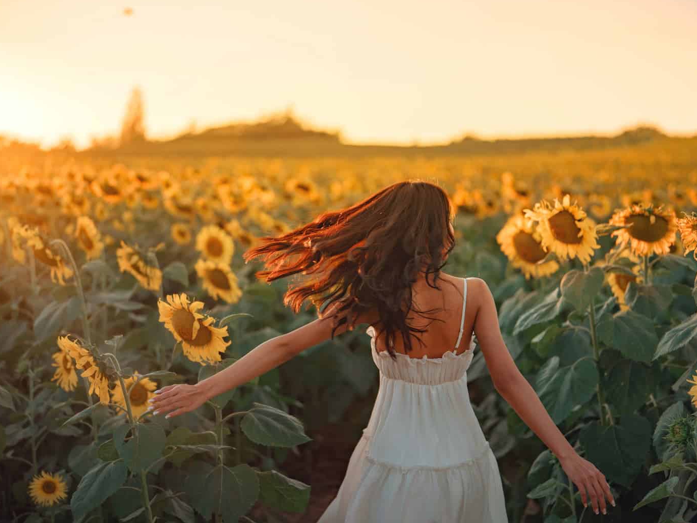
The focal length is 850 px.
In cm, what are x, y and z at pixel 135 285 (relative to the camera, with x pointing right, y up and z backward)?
(-114, -13, -462)

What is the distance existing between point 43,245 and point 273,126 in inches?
2384

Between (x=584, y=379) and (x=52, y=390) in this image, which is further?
(x=52, y=390)

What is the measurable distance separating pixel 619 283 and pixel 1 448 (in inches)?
103

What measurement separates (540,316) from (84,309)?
1.88 m

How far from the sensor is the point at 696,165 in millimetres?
28357

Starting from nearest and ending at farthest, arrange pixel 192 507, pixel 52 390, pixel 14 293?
1. pixel 192 507
2. pixel 52 390
3. pixel 14 293

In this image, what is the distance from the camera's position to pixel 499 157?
40.1 meters

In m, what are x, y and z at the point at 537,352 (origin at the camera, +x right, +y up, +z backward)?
(0.82, -0.39, -3.65)

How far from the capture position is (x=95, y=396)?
382cm

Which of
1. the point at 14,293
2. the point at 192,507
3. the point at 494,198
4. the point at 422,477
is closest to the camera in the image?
the point at 422,477

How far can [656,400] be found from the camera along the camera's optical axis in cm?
359

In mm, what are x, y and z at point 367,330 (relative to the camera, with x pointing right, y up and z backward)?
(62, -227, -2800)

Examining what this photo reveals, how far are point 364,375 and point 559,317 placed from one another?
130 centimetres

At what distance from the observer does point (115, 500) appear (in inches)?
119

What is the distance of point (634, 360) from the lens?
3.29 meters

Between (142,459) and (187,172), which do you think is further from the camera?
(187,172)

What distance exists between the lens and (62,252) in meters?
3.71

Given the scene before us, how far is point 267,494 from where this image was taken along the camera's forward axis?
3.00 m

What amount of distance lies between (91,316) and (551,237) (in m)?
2.36

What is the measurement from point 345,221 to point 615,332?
1194 mm

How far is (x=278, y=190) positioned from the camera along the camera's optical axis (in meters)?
11.9
